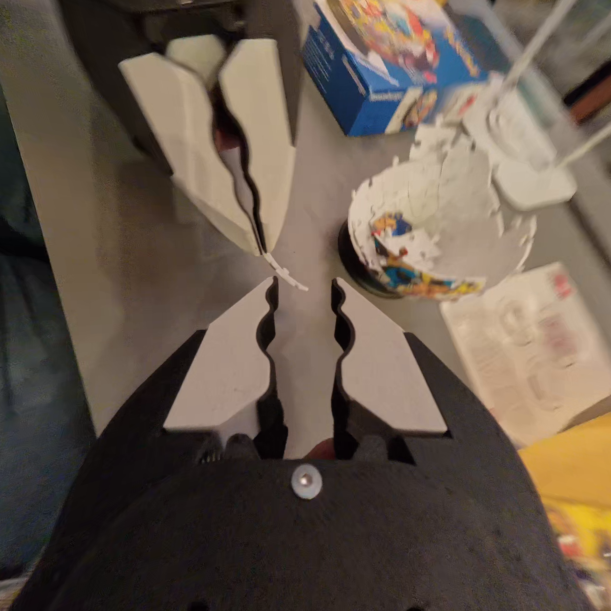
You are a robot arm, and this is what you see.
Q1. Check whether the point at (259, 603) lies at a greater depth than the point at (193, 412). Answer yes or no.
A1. no

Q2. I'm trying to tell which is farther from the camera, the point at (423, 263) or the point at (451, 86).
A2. point at (451, 86)

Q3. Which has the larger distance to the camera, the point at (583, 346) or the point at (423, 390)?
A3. point at (583, 346)

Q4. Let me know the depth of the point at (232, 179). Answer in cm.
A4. 12.4

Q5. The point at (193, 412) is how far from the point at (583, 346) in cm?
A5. 40.9

